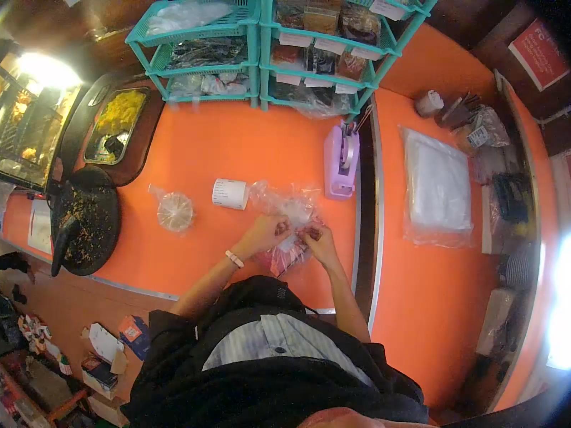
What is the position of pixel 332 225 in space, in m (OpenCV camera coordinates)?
(0.135, 0.033, 0.619)

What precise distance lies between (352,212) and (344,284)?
0.254 m

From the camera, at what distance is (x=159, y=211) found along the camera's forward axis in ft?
1.495

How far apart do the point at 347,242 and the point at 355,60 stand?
0.522m

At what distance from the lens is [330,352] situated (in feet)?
0.754

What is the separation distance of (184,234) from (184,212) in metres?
0.172

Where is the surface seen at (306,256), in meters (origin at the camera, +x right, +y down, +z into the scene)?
(0.053, 0.106, 0.542)

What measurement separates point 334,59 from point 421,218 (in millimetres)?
489

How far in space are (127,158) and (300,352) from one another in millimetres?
662

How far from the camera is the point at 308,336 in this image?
255mm

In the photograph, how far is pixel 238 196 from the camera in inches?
20.91

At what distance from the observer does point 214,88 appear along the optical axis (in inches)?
21.13

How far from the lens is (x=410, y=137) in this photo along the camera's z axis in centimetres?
54.4

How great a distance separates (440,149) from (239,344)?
738 millimetres

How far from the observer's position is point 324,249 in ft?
1.521

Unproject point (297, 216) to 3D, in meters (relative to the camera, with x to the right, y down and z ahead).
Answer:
(0.028, 0.005, 0.504)

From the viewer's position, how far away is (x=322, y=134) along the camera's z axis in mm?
642

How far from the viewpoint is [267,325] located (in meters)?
0.269
